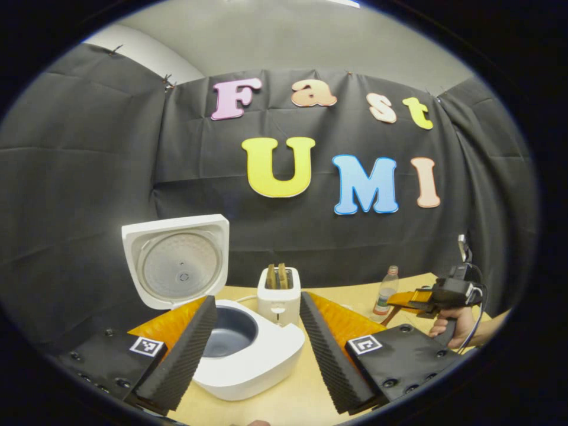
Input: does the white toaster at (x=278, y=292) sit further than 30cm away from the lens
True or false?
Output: true
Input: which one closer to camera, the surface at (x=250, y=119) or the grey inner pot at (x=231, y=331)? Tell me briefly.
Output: Should be the grey inner pot at (x=231, y=331).
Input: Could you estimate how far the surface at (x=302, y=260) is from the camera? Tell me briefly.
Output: Roughly 92.3cm.
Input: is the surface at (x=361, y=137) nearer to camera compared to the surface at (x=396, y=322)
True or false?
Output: false
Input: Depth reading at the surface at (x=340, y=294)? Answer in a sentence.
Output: I'd say 77.3cm.
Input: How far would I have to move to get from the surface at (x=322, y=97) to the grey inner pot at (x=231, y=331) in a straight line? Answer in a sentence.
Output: I get 127.6cm.
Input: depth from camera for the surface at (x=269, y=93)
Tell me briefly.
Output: Depth: 87.6cm.
